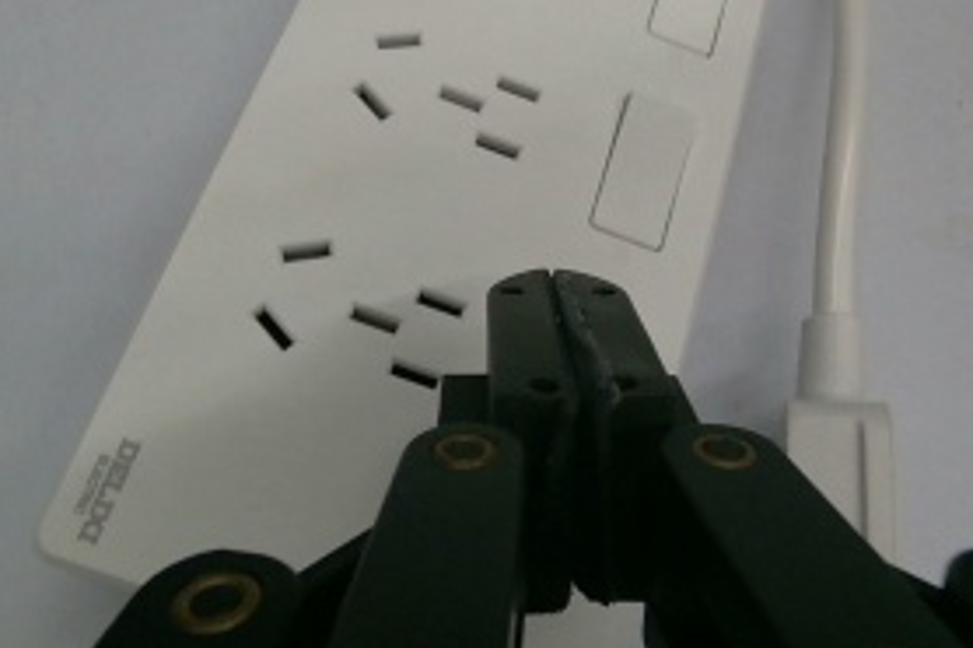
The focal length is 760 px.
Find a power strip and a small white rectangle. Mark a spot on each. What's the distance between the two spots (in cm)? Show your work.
Power strip: at (488, 127), depth ≈ 13.5 cm
Small white rectangle: at (656, 127), depth ≈ 14.1 cm
Gap across the image ≈ 3.1 cm
Depth gap = 14.1 - 13.5 = 0.6 cm
Distance = √(gap across the image² + depth gap²) = √(3.1² + 0.6²) = 3.2 cm
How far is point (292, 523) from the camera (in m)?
0.111
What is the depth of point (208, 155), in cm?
15.0
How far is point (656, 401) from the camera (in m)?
0.078
